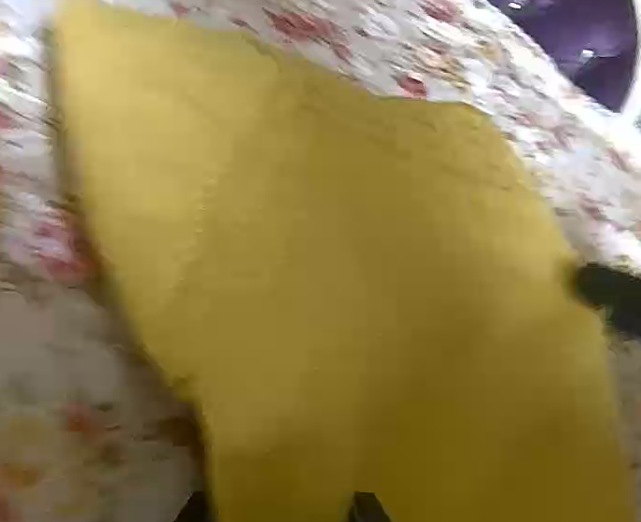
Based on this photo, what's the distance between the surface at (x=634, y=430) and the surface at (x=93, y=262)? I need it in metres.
approx 0.263 metres
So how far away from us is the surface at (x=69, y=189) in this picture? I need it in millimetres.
The surface at (x=69, y=189) sits about 179 millimetres away.
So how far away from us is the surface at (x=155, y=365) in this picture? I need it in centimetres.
I'd estimate 15.8 centimetres.
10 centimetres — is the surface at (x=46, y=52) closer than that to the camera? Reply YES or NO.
NO
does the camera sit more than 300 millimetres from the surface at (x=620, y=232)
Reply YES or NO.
YES
